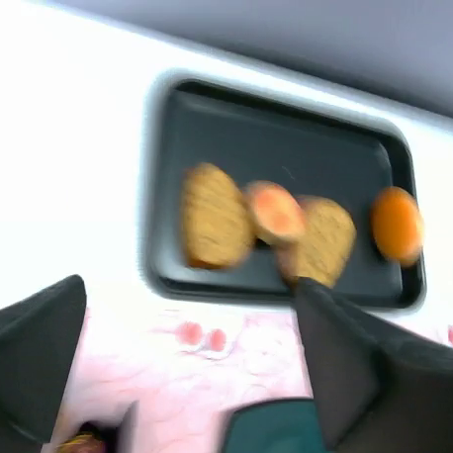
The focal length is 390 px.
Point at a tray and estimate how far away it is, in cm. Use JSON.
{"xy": [255, 137], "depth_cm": 44.9}
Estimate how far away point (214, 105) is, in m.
0.440
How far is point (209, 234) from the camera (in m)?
0.376
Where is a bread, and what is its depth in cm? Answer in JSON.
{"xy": [218, 231], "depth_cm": 37.9}
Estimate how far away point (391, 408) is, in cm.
7.2
